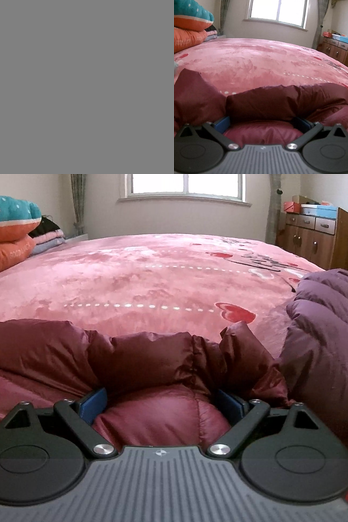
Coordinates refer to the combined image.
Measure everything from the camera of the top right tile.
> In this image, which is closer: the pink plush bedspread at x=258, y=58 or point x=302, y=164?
point x=302, y=164
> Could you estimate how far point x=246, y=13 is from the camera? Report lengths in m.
1.74
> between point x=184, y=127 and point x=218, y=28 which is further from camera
point x=218, y=28
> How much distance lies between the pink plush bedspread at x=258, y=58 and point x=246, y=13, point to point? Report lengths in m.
2.05
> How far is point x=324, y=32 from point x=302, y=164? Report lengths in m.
2.47
